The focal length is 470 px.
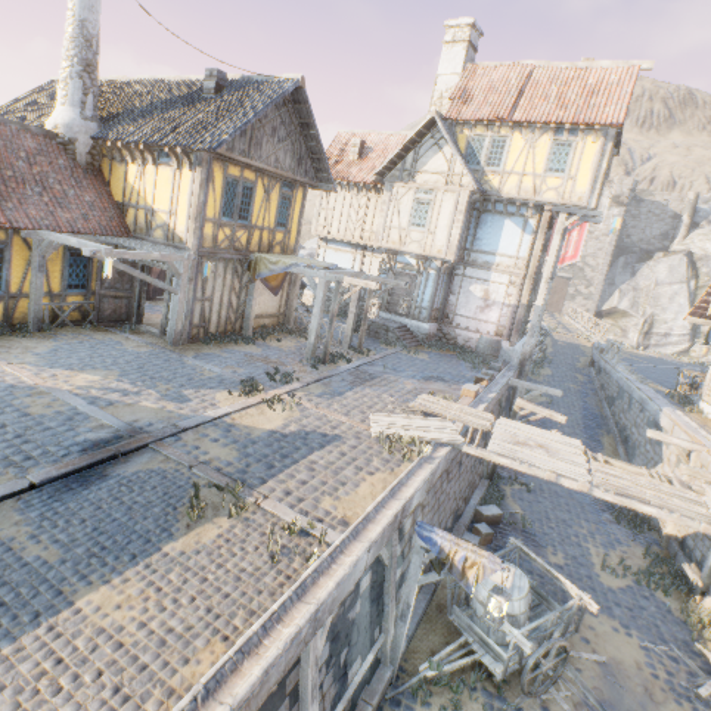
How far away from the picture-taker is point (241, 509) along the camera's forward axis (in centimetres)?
714

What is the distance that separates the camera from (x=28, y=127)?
42.6 feet

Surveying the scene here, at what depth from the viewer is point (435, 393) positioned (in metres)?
15.0

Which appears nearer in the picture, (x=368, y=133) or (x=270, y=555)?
(x=270, y=555)

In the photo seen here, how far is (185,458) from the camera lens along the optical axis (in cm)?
815

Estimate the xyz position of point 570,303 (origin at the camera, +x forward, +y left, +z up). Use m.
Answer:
(52.34, -22.76, 5.85)

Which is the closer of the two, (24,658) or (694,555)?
(24,658)

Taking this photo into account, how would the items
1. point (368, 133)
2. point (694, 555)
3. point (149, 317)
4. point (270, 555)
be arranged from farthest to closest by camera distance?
point (368, 133) → point (149, 317) → point (694, 555) → point (270, 555)

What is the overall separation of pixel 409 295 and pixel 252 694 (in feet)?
62.0

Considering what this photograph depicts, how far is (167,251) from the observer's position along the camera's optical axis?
12837 mm

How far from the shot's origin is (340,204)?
80.6ft

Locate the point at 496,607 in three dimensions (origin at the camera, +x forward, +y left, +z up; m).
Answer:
(7.91, -2.17, -3.90)

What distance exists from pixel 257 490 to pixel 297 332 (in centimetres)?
1139

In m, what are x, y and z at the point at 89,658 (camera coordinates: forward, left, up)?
(4.46, 2.52, -2.84)

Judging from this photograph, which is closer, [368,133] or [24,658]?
[24,658]

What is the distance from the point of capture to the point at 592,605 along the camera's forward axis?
916 cm

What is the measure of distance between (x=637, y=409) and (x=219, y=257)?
59.3 ft

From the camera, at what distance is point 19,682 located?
4.11m

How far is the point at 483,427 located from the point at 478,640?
454cm

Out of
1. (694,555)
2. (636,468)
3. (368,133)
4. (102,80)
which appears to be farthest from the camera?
(368,133)

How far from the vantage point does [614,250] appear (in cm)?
5294

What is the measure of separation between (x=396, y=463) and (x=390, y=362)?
27.0 feet

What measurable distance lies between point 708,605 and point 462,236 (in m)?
14.4
